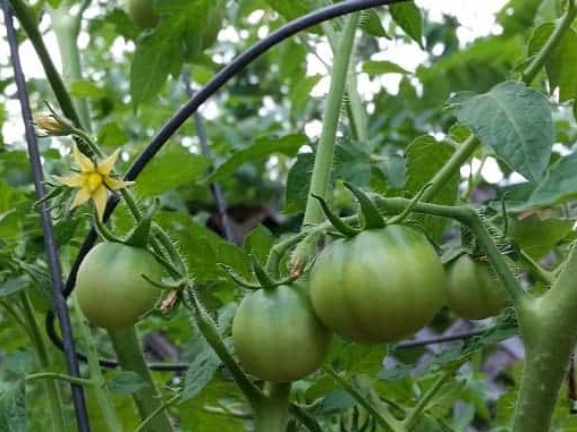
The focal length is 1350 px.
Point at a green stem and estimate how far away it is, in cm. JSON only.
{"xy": [330, 121], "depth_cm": 77.6}
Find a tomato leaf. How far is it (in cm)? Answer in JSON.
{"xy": [512, 126], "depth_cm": 61.1}
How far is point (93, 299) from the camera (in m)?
0.683
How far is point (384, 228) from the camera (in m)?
0.621
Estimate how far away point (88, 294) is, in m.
0.683
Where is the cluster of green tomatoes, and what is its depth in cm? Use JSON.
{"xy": [316, 301], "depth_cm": 63.3}
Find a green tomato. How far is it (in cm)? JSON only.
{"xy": [378, 285], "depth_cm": 60.8}
